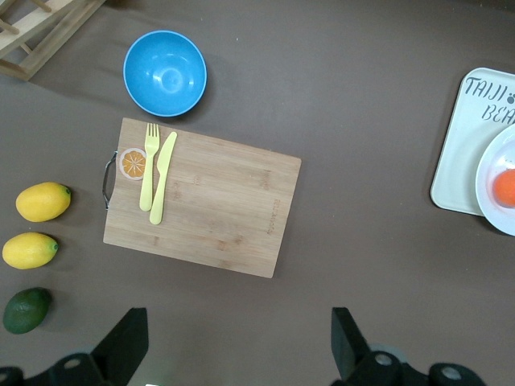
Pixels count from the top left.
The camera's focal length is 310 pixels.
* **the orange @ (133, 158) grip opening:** 2 inches
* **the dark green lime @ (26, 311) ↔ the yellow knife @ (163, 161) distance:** 14 inches
